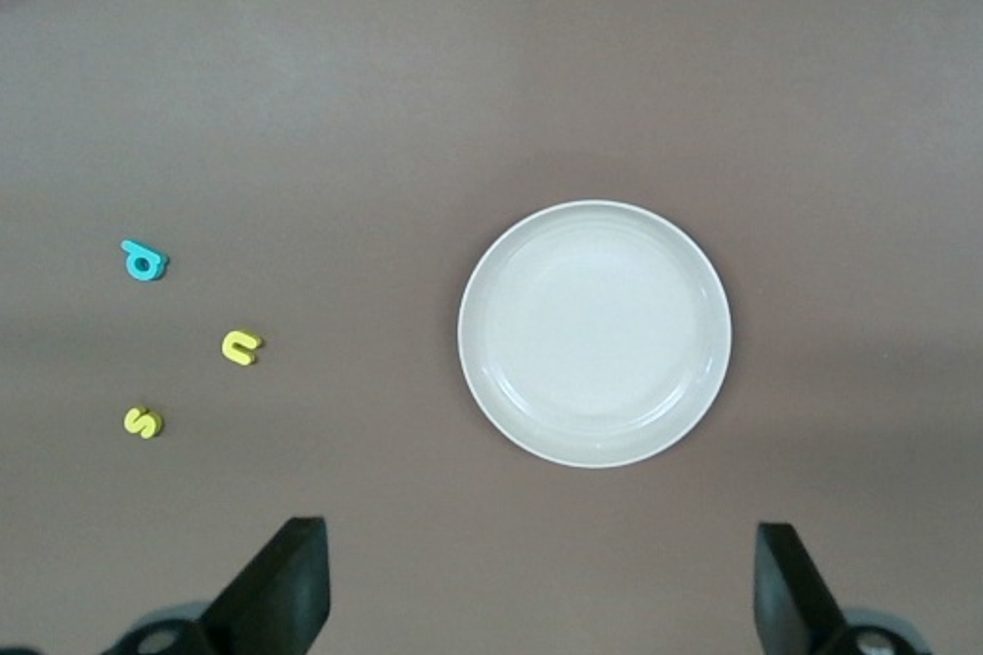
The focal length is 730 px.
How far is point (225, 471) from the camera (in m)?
0.574
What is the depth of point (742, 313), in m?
0.547
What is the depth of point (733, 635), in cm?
57.9
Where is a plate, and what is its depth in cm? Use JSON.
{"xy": [594, 322], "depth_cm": 54.6}
